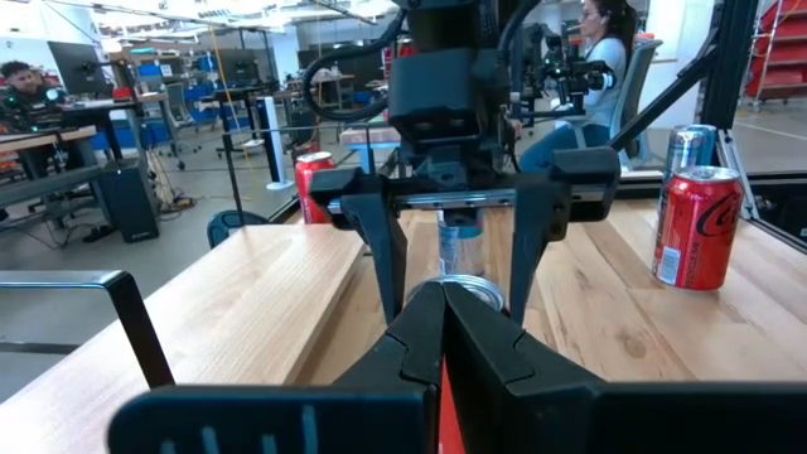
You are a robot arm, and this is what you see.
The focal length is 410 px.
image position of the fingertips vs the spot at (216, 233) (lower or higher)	lower
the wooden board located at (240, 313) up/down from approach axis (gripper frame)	down by 14 centimeters
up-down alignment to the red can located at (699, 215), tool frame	down by 6 centimeters
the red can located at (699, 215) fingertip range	39 centimeters
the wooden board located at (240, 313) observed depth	37 centimeters
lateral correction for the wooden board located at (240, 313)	left
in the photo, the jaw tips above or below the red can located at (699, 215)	below
